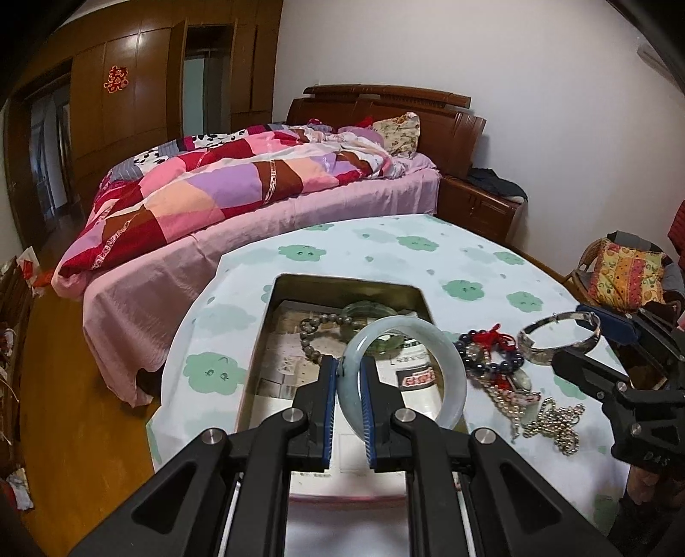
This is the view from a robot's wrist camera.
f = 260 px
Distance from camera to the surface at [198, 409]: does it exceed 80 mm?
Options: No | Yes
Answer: Yes
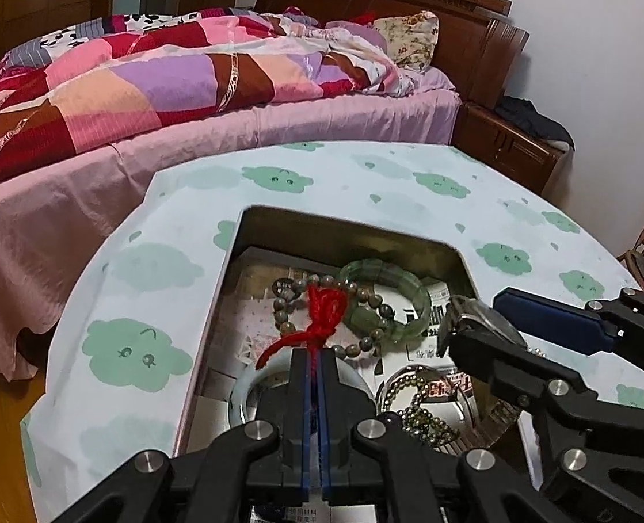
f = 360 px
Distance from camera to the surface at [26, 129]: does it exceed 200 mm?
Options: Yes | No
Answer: Yes
